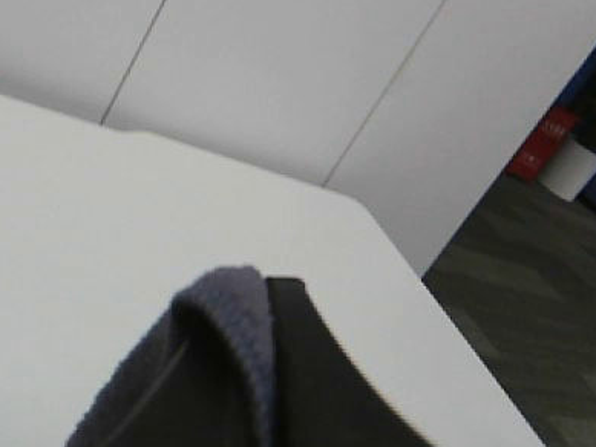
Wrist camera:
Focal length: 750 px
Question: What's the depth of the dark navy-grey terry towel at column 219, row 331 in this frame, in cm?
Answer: 9.8 centimeters.

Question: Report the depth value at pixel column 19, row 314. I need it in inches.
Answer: 23.4 inches.

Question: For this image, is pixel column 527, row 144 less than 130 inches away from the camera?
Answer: No.

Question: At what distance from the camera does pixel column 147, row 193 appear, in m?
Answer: 0.861 meters.

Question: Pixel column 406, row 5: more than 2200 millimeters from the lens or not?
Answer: No.

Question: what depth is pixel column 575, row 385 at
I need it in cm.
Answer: 293.6 centimeters.

